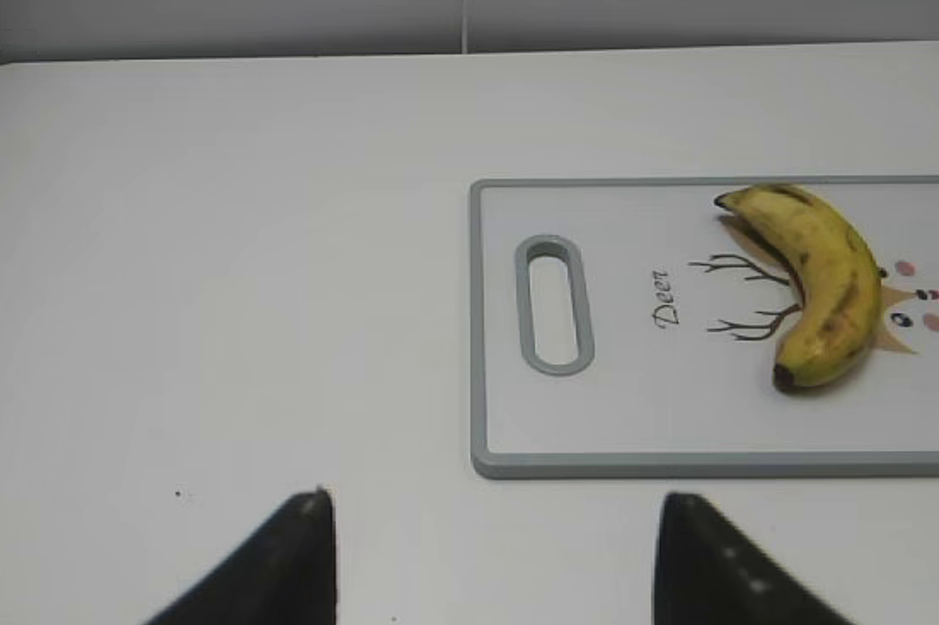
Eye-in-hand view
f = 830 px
**Question:** From the wrist camera view, how far is the banana from the fingertips?
**Answer:** 38.0 cm

